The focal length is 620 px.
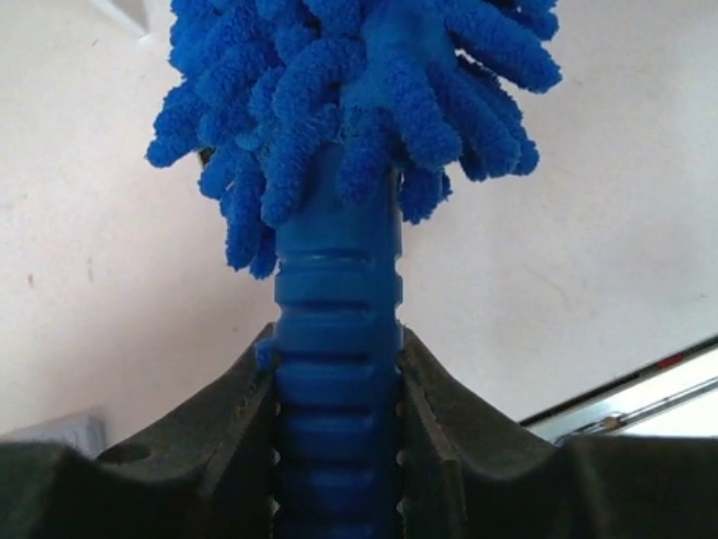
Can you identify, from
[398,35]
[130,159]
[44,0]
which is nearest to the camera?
[398,35]

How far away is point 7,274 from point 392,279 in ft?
1.477

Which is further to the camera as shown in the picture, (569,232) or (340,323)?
(569,232)

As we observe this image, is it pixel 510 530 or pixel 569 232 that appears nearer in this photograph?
pixel 510 530

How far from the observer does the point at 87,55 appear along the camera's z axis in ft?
1.597

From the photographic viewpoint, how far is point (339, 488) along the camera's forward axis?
111 millimetres

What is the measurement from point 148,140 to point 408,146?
38.5cm

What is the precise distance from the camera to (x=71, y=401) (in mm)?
438

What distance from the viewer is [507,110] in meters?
0.132

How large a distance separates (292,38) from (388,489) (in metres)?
0.089

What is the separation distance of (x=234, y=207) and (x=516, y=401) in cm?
25.8

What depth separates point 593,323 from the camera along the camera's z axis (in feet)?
1.127

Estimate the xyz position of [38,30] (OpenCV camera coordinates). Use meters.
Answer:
(-0.271, -0.202, 0.509)

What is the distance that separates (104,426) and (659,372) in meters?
0.356

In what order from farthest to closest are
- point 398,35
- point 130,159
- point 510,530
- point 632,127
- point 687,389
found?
point 130,159
point 632,127
point 687,389
point 398,35
point 510,530

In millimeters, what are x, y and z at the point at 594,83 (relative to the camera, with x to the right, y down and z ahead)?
(139, -110, 364)

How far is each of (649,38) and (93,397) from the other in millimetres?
430

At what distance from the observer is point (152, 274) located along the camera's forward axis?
43.4cm

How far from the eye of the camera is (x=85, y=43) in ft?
1.606

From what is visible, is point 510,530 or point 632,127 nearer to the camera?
point 510,530

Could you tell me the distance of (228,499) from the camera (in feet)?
0.217

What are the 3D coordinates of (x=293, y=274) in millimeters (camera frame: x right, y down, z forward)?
(-13, 1, 123)

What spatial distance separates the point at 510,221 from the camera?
36.6 cm
